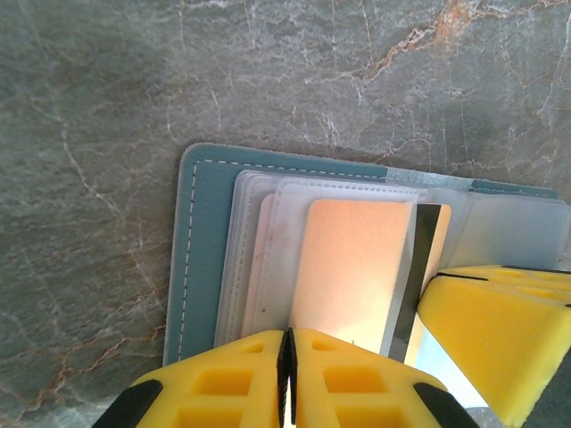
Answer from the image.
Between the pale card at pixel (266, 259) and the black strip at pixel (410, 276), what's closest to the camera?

The pale card is closer to the camera.

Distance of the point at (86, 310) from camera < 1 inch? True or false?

false

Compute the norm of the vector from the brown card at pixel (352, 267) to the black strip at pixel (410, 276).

I get 2.5 centimetres.

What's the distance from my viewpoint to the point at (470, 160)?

12.3 centimetres, roughly.

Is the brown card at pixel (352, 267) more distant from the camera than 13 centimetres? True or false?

false

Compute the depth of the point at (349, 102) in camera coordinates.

9.4 centimetres or so.

